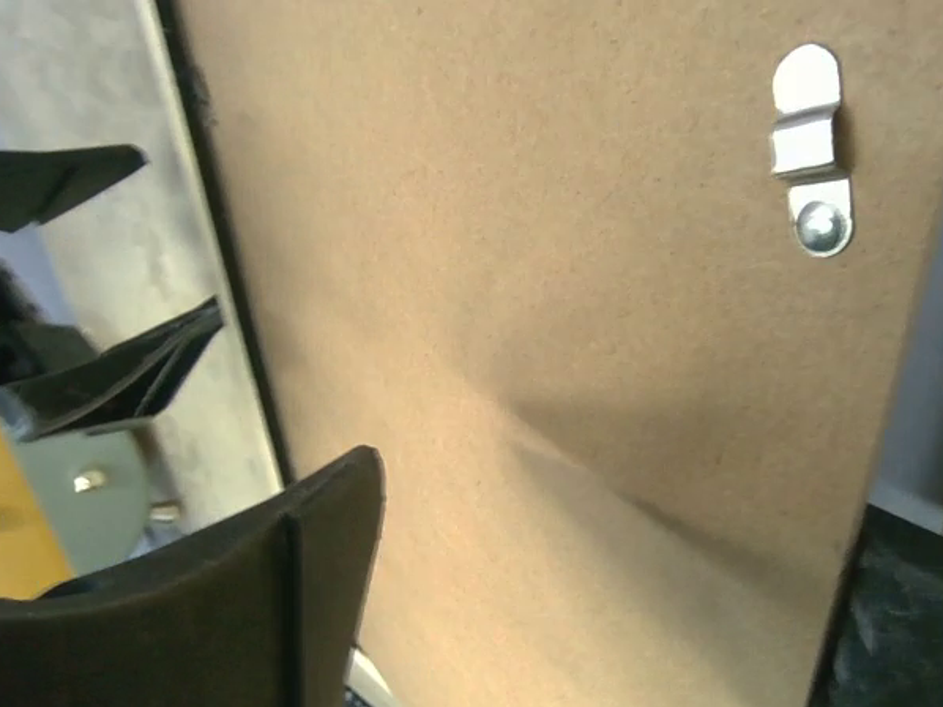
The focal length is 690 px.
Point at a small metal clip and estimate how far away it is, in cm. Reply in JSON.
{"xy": [805, 164], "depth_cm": 8.0}
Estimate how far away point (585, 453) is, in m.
0.141
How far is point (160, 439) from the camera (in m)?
0.596
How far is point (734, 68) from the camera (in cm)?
8.4
